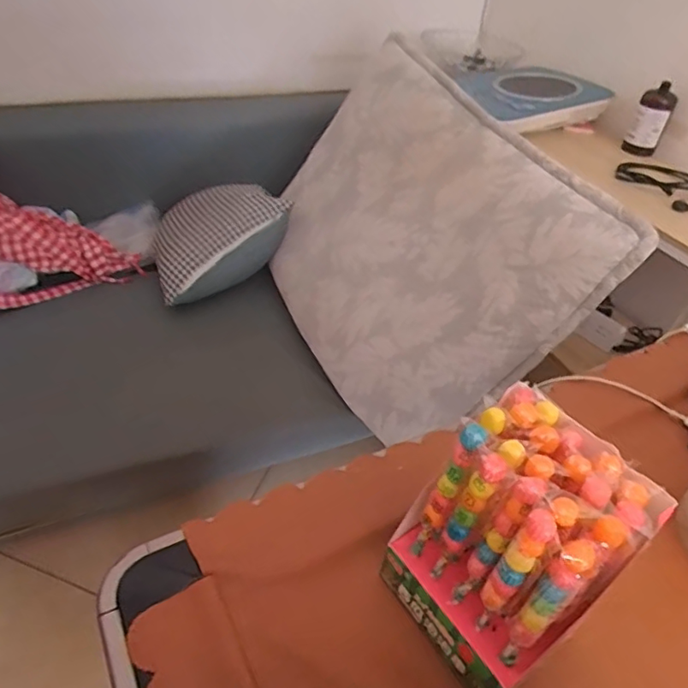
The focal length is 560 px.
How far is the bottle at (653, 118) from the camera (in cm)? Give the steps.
Opposite edges: (667, 80), (634, 155)
Actual span ≈ 18.4 cm
Span in the image = √((667 − 634)² + (155 − 80)²) = 82 px
Distance from the camera = focal length × actual span ÷ span in the image = 560 × 18.4 ÷ 82 = 125.7 cm
